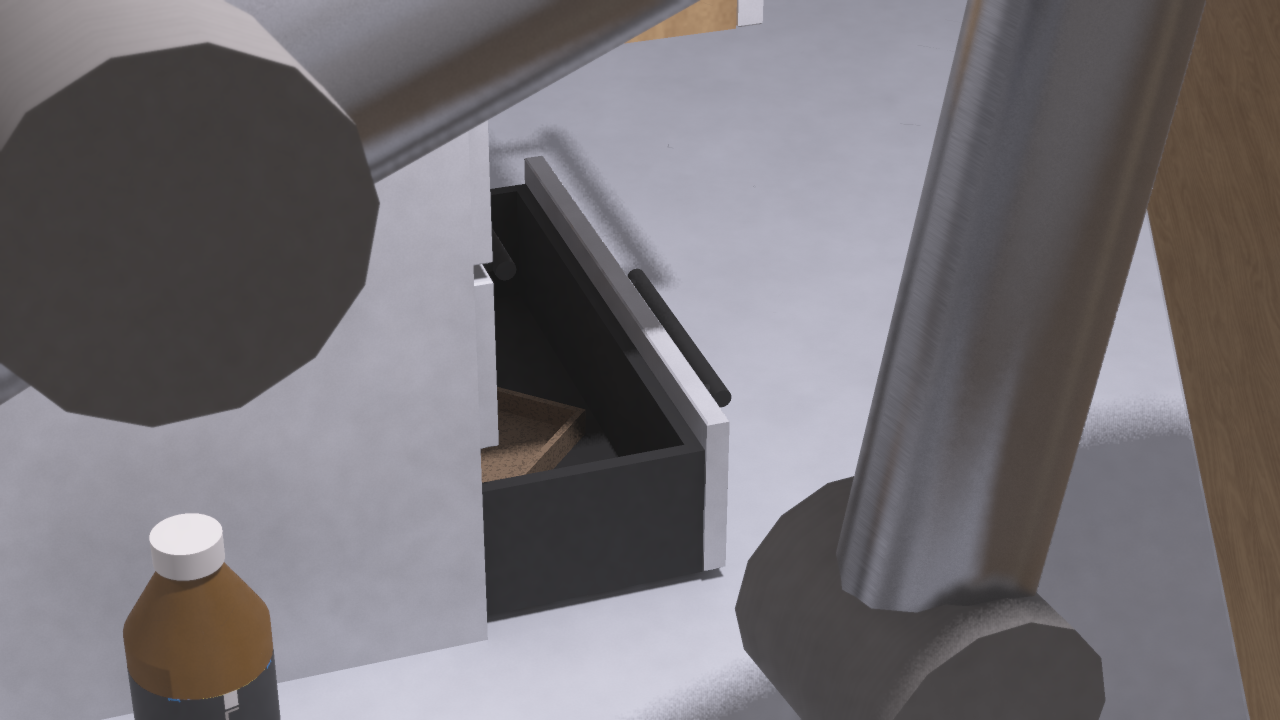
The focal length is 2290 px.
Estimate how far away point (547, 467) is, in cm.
125.4
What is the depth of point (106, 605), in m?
1.06
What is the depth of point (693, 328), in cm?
141.3
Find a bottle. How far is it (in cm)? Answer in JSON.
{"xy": [198, 633], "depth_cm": 95.4}
